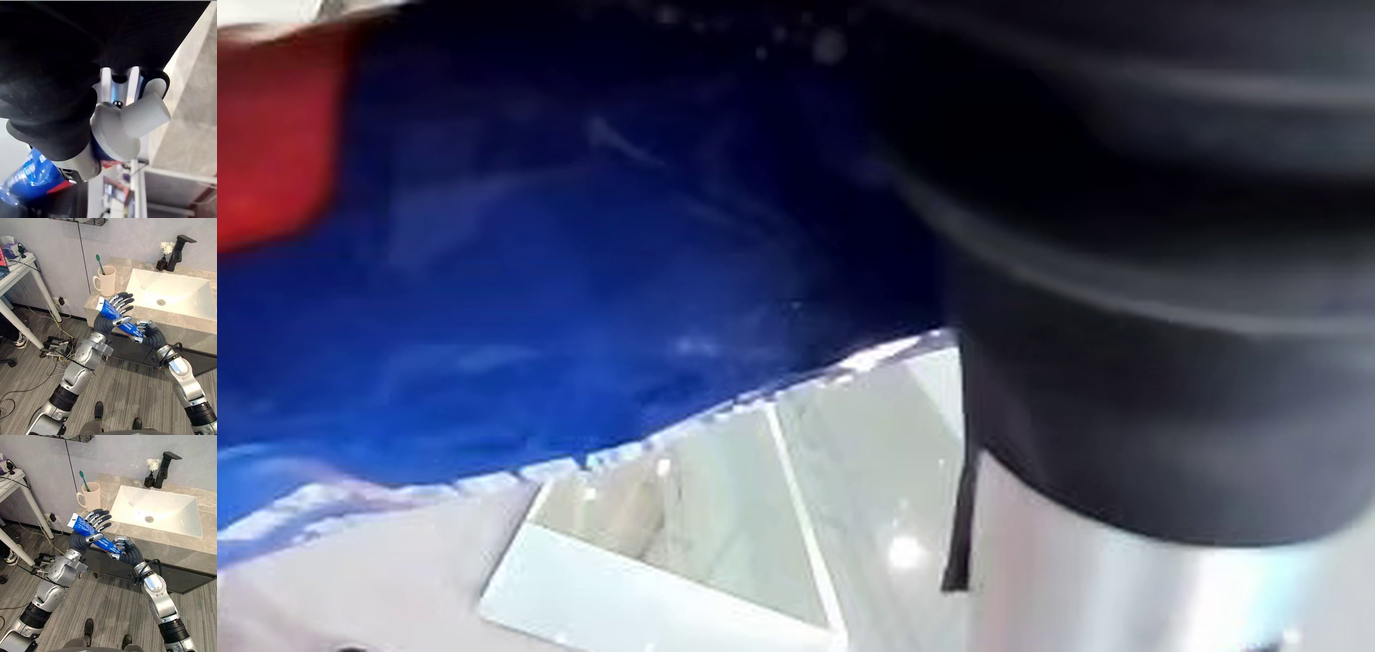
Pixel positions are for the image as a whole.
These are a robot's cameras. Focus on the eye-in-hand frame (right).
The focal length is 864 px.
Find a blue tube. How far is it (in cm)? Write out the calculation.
Pixel: (412, 265)
Edge pixels: (239, 25), (397, 506)
Span in pixels = sqrt((397 - 239)^2 + (506 - 25)^2) = 506 px
Real span: about 5.2 cm
Depth = focal length * real span / span in pixels = 864 * 5.2 / 506 = 8.9 cm
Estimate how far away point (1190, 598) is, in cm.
7.1
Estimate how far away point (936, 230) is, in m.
0.070
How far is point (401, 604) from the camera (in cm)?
82.1
